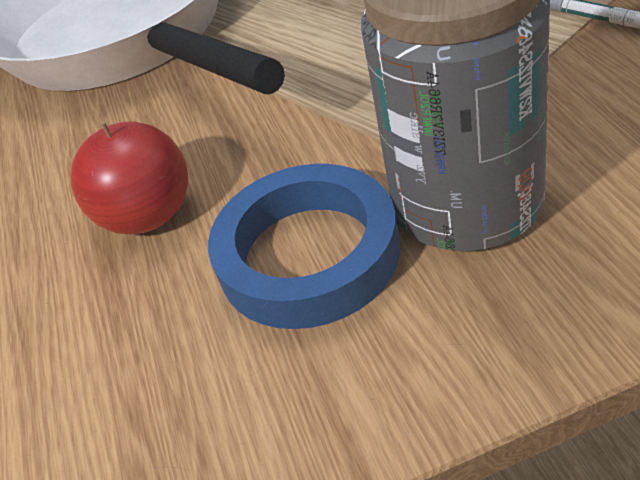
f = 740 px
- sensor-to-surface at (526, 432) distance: 33 centimeters
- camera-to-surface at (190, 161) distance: 52 centimeters
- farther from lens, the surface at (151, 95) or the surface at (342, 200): The surface at (151, 95)
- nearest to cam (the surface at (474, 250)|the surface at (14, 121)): The surface at (474, 250)
